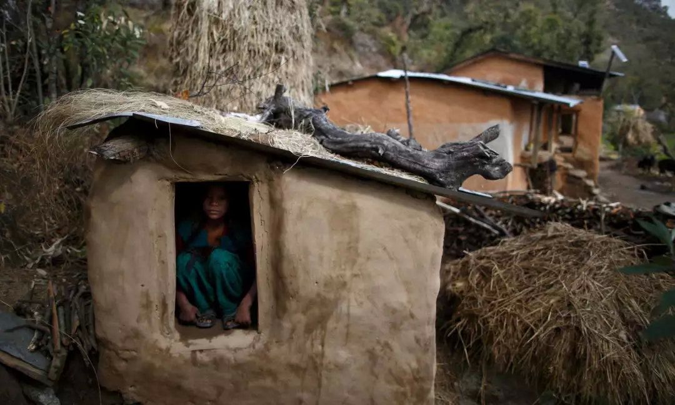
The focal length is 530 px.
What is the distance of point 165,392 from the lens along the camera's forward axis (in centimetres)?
394

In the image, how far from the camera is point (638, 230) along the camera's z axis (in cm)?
664

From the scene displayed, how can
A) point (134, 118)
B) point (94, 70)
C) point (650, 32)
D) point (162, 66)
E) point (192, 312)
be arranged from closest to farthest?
point (134, 118), point (192, 312), point (94, 70), point (162, 66), point (650, 32)

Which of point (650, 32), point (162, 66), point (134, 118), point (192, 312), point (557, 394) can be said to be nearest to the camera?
point (134, 118)

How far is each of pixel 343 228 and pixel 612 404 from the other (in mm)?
3463

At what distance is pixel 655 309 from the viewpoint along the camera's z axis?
327 centimetres

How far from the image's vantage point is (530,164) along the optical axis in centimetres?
1155

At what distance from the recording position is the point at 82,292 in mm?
4699

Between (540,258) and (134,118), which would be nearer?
(134,118)

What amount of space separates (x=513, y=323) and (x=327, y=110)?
3060 mm

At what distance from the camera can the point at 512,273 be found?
6141 millimetres

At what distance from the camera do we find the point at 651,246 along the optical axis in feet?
20.8

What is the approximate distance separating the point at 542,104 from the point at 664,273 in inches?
277

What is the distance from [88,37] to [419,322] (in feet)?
17.5

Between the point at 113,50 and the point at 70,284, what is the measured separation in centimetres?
352

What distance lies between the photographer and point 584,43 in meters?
19.5

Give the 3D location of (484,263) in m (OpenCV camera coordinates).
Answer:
(1.77, 0.73, 6.38)

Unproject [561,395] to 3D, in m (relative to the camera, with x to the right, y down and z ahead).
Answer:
(2.30, 1.99, 5.43)

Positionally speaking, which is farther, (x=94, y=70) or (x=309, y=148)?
(x=94, y=70)

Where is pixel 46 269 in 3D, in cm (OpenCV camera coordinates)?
(-301, 70, 547)

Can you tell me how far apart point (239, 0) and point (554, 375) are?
18.8ft

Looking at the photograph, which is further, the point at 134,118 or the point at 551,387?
the point at 551,387

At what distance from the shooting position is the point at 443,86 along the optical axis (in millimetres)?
10297
